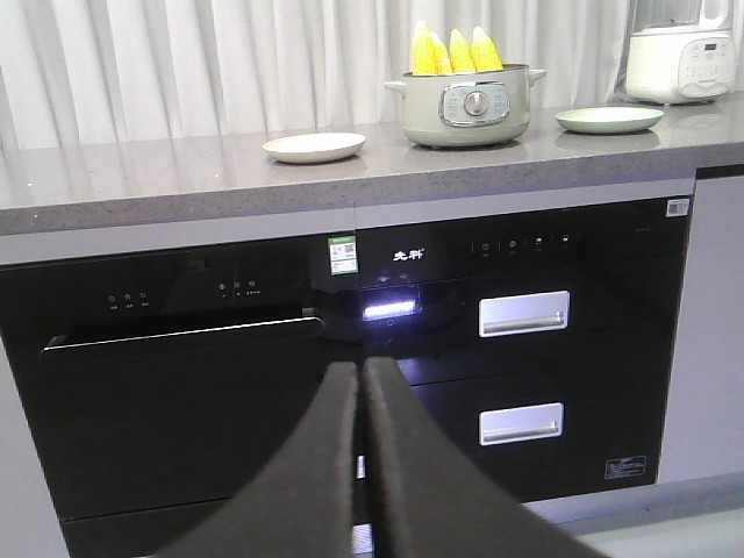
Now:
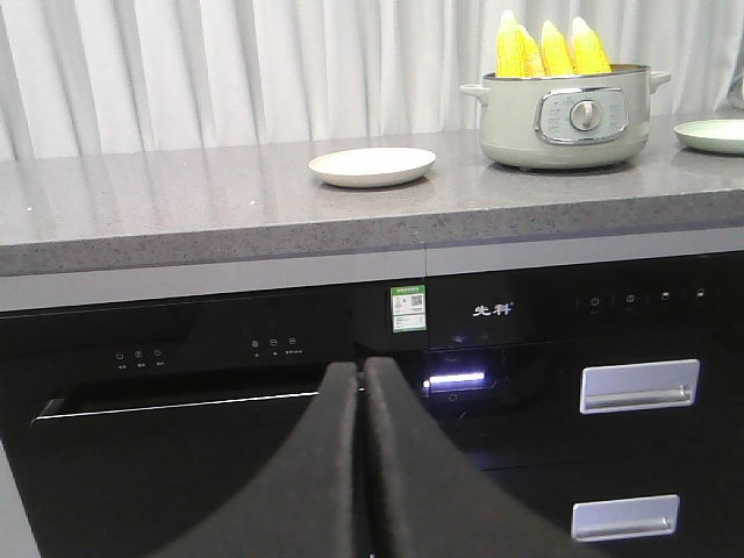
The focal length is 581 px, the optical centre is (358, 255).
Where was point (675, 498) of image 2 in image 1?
[560, 405]
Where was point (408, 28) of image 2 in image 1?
[347, 35]
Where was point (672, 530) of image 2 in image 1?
[559, 433]
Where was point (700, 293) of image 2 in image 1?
[565, 238]
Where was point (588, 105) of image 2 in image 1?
[477, 95]
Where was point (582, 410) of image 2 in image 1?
[482, 334]
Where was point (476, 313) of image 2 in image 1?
[395, 258]
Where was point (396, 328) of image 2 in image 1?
[334, 271]
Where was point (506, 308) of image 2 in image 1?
[418, 253]
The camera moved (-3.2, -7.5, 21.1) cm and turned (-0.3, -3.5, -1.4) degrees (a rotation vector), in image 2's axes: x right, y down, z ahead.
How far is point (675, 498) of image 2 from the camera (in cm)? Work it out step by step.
Match in image 1: (560, 405)
Lens distortion: small
With the camera's turn undone = (560, 405) rotated by (0.3, 3.5, 1.4) degrees = (597, 411)
Parallax in y = 411 - 498 = -87 px
Pixels from centre = 411 - 255 = 156 px
Depth = (focal length * move down - pixels from centre * move ahead) / parallax = (581 * (-7.5) - 156 * 21.1) / (-87) = (-4357.5 - 3291.6) / (-87) = -7649.1 / (-87) = 87.9 cm
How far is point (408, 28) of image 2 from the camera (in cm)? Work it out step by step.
Match in image 1: (347, 35)
Lens distortion: small
With the camera's turn undone = (347, 35) rotated by (0.3, 3.5, 1.4) degrees = (388, 32)
Parallax in x = 388 - 408 = -20 px
Pixels from centre = 388 - 358 = 30 px
Depth = (focal length * move right - pixels from centre * move ahead) / parallax = (581 * (-3.2) - 30 * 21.1) / (-20) = (-1859.2 - 633) / (-20) = -2492.2 / (-20) = 124.6 cm
